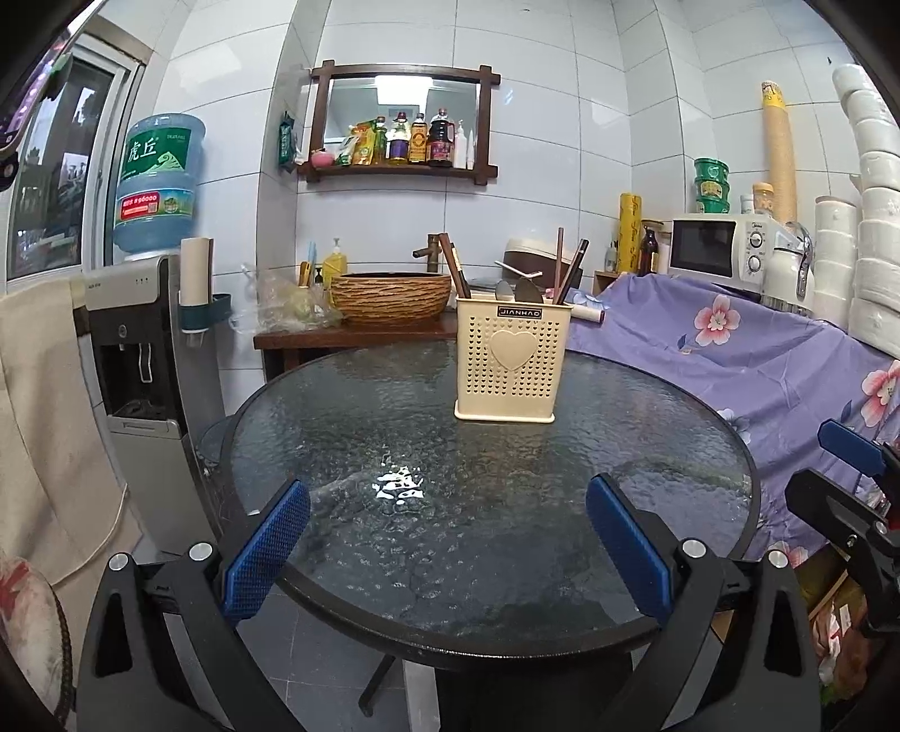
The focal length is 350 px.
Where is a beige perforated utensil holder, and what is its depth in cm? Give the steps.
Pixel: (511, 347)
Endpoints: (457, 359), (562, 363)
Size in the image = sqrt((562 - 457)^2 + (363 - 359)^2) = 105 px
Physical size ≈ 13.1 cm
Depth = focal length * physical size / size in the image = 350 * 13.1 / 105 = 43.7 cm
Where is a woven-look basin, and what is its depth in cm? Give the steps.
Pixel: (373, 295)
Endpoints: (390, 272), (390, 322)
Size in the image = 322 - 272 = 50 px
Physical size ≈ 13.9 cm
Depth = focal length * physical size / size in the image = 350 * 13.9 / 50 = 97.3 cm
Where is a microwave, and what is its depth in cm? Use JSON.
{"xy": [726, 250], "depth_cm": 76.8}
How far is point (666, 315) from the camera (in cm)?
94.7
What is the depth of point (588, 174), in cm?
126.3
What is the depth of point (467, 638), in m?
0.164
